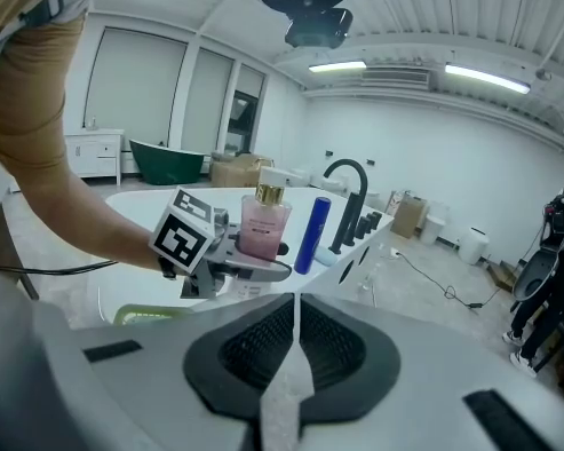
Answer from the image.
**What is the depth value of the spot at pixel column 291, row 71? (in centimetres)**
Roughly 305.1cm from the viewpoint.

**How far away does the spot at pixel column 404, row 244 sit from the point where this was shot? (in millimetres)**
It's roughly 2166mm from the lens.

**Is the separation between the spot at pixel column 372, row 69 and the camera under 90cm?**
No.

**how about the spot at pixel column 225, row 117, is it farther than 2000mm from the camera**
Yes.

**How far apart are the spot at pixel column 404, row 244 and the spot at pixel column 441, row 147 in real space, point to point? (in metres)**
About 2.012m, straight-line.

